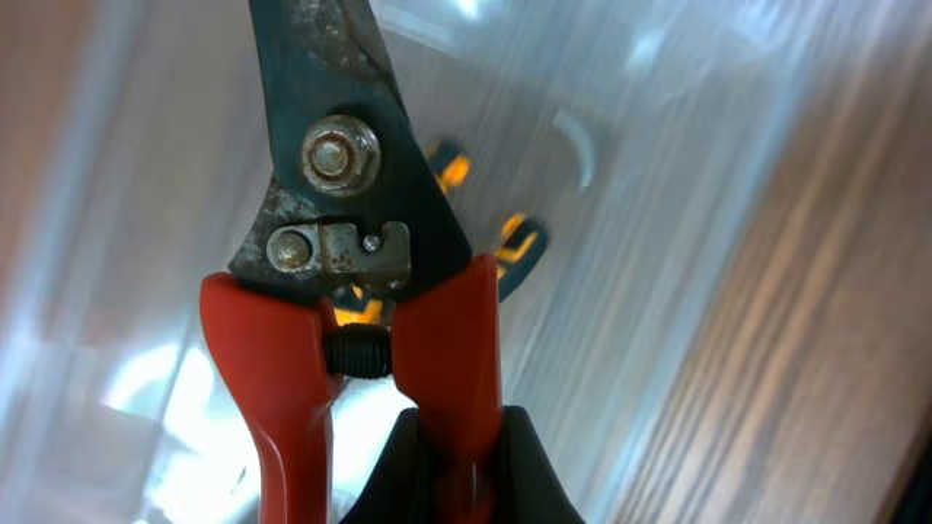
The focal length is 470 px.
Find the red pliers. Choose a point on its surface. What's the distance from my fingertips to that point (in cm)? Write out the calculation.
Where the fingertips would meet: at (463, 431), depth ≈ 9.5 cm
Red pliers: at (354, 226), depth ≈ 7.5 cm
Ahead = object depth − fingertip depth = 7.5 − 9.5 = -2.0 cm
Right of the fingertips ≈ -1.7 cm
Down from the fingertips ≈ -4.0 cm
Total distance = √(ahead² + right² + down²) = √((-2.0)² + (-1.7)² + (-4.0)²) = 4.8 cm
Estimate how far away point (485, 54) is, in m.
0.221
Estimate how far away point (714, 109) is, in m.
0.230
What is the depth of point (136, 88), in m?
0.215
